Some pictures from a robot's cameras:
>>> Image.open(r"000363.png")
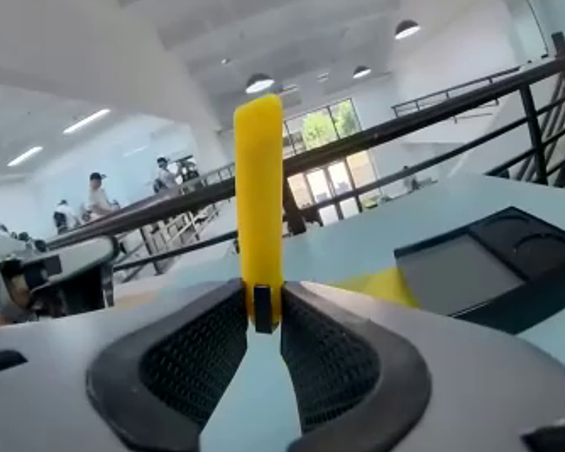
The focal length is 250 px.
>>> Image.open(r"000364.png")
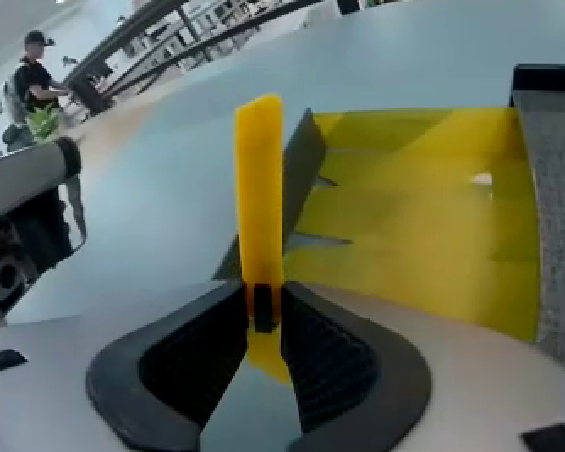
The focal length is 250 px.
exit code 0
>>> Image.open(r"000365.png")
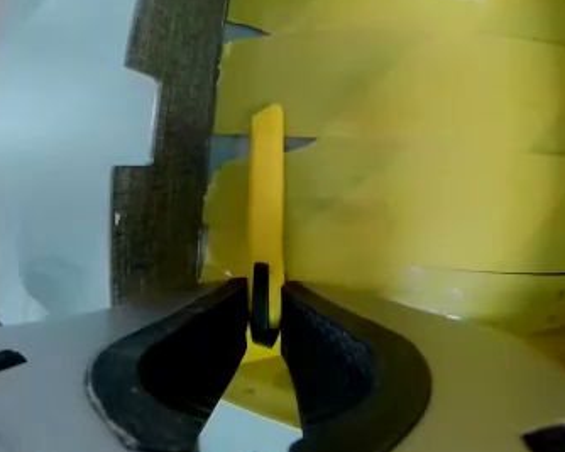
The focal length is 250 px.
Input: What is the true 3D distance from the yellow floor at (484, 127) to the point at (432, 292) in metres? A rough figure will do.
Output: 0.07 meters
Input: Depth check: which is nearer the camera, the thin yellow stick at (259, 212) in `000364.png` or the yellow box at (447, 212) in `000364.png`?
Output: the thin yellow stick
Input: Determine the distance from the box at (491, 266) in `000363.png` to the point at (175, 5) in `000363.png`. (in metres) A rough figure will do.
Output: 4.42 meters
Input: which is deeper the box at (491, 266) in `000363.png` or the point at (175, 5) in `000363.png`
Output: the point at (175, 5) in `000363.png`
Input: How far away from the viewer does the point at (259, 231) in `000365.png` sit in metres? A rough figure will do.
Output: 0.12 meters
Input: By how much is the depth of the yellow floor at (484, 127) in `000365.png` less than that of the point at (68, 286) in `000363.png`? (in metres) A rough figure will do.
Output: 0.14 meters
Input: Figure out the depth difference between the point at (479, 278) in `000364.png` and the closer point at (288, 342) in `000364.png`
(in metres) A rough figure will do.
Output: 0.03 meters
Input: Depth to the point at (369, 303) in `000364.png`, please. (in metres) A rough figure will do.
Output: 0.09 meters
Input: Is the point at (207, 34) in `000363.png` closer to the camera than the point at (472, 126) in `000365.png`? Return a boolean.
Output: false
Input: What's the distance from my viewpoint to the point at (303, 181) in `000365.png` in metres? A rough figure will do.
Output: 0.11 meters
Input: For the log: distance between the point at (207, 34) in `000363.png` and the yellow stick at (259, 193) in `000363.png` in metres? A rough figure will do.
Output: 4.93 meters
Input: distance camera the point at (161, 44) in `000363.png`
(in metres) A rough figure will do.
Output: 3.32 meters
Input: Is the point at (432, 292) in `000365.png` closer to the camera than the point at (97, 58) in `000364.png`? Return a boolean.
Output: true
